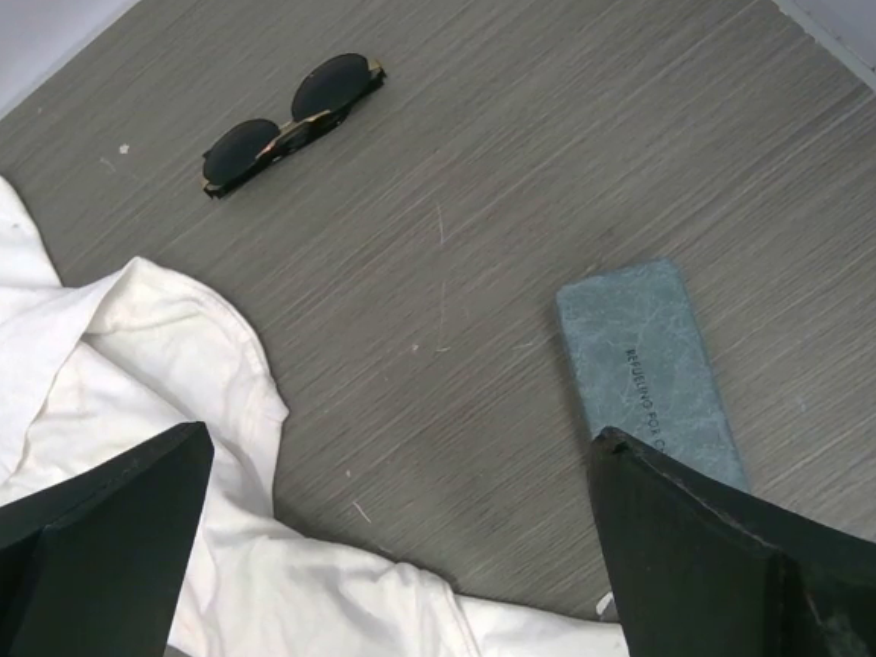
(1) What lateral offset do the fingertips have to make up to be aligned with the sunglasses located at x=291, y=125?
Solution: It's 2.8 in left.
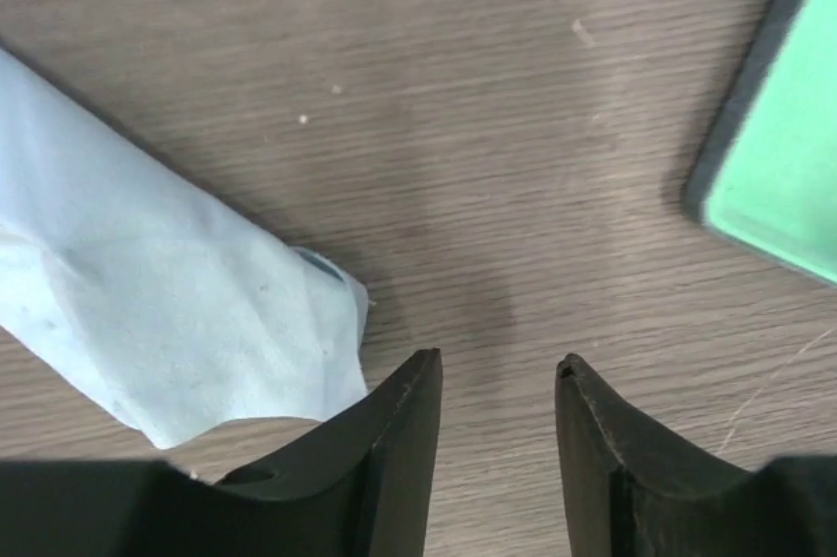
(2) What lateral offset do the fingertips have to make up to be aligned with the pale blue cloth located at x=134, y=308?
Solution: It's 3.6 in left.
